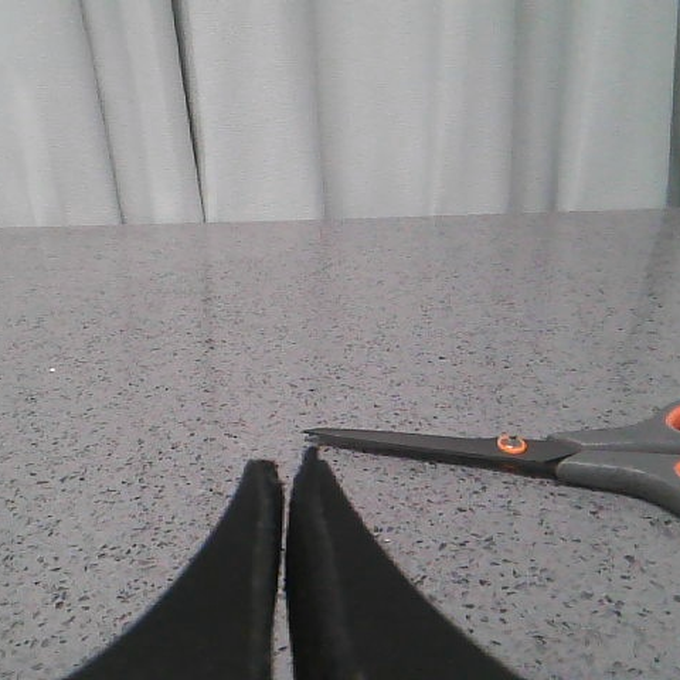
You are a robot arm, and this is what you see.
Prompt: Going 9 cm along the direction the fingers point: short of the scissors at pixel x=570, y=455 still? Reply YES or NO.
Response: YES

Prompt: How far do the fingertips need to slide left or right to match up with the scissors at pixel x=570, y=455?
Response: 10.9 cm to the right or so.

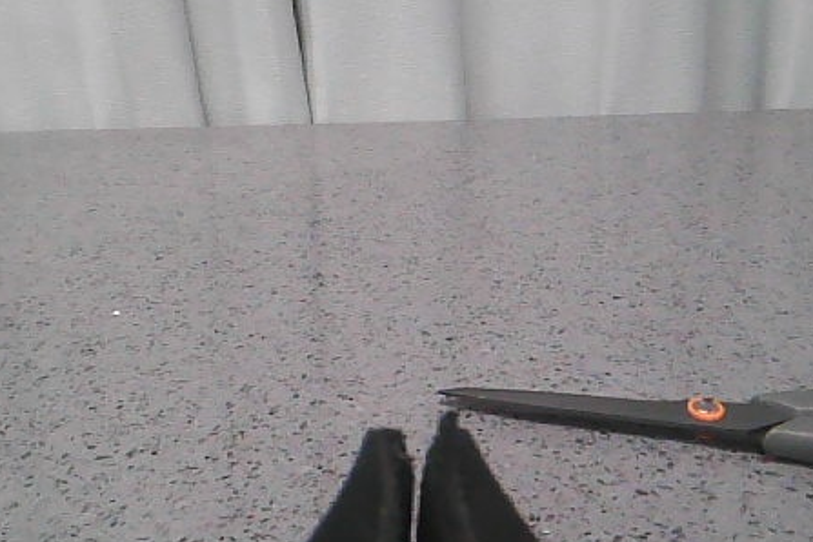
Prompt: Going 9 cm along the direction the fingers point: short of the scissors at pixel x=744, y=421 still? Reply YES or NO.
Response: YES

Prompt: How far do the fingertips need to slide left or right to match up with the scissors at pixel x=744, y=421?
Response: 9.9 cm to the right or so.

